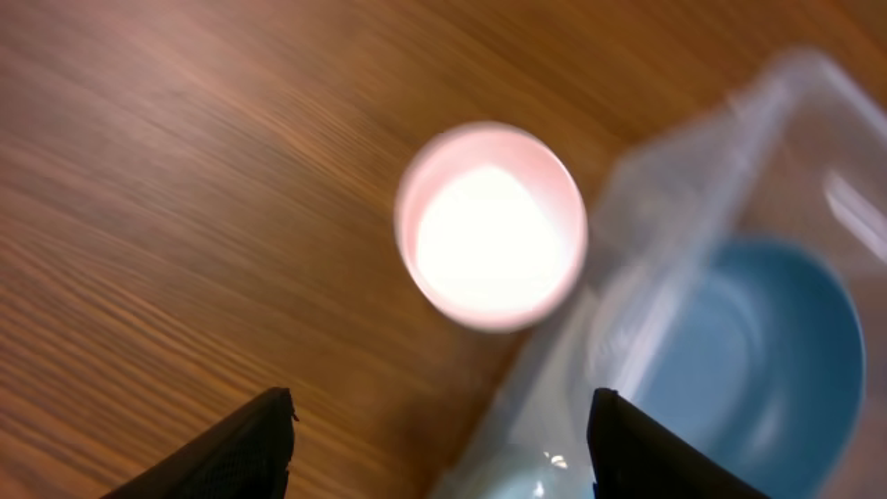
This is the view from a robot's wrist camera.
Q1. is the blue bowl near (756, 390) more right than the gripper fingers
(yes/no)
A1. Yes

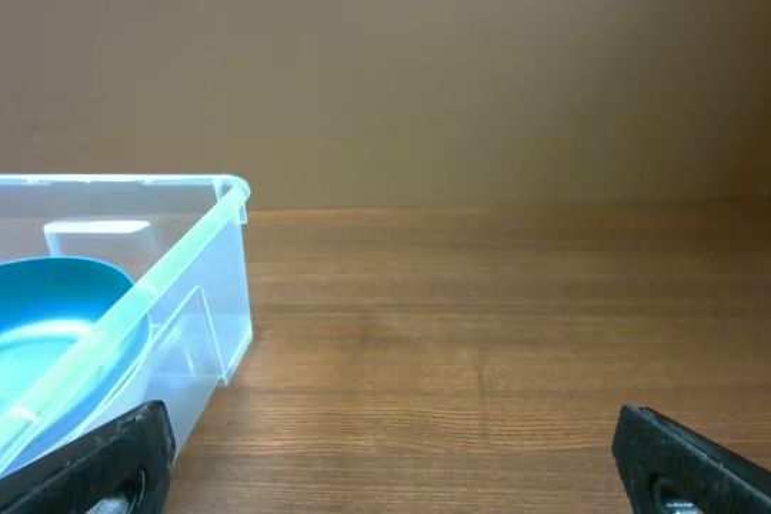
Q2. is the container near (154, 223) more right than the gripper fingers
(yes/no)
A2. No

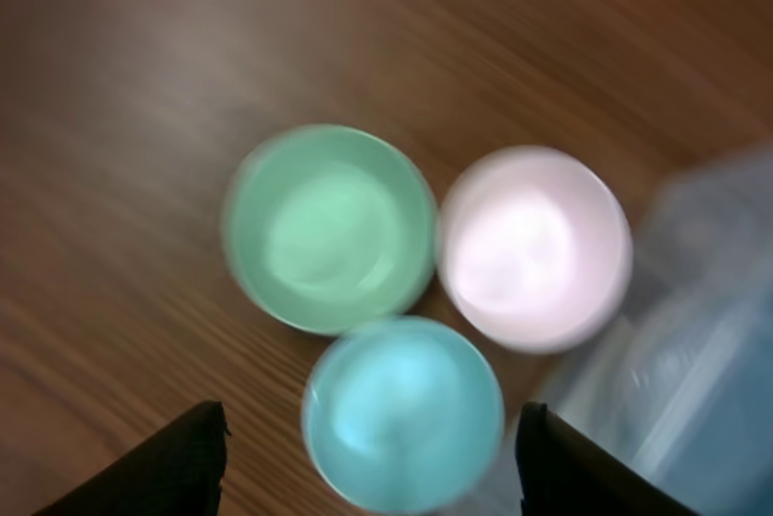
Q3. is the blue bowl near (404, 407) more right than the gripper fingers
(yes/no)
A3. Yes

